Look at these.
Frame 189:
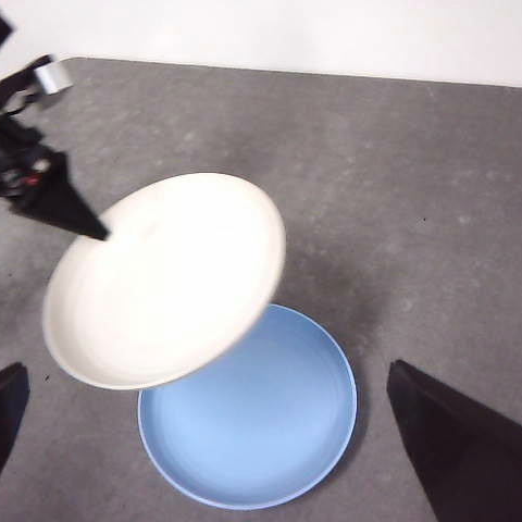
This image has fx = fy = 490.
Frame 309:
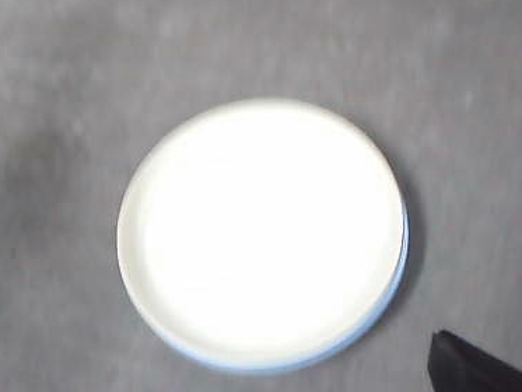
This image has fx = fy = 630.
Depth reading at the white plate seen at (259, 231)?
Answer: 18.7 inches
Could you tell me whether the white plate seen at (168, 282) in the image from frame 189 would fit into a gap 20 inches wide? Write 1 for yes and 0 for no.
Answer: 1
